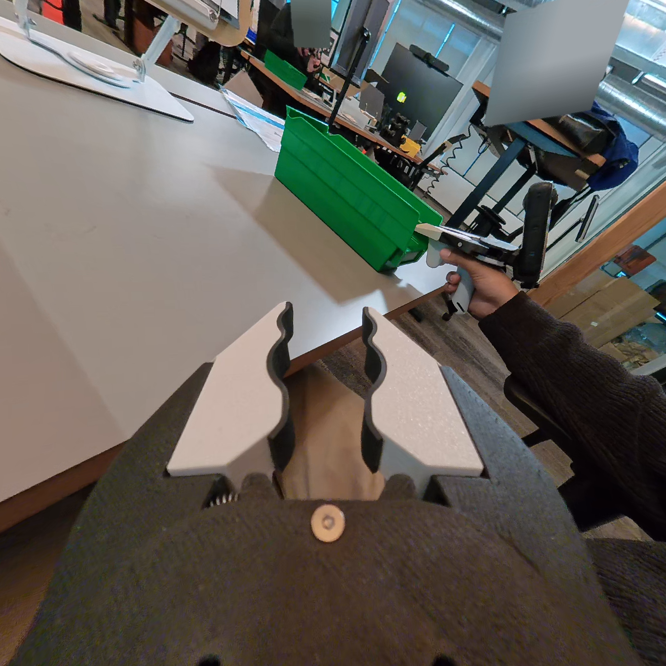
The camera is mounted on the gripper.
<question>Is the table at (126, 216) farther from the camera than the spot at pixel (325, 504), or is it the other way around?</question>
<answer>the table at (126, 216)</answer>
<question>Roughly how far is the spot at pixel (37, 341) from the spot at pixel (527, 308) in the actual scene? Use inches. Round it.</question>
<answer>approx. 20 inches</answer>
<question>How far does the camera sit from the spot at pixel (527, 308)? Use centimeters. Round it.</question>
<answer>approx. 39 centimeters</answer>
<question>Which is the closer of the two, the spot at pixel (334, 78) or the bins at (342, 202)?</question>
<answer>the bins at (342, 202)</answer>
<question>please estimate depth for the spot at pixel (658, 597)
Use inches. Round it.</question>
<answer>approx. 7 inches</answer>
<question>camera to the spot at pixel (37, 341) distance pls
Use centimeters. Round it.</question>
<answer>approx. 15 centimeters</answer>
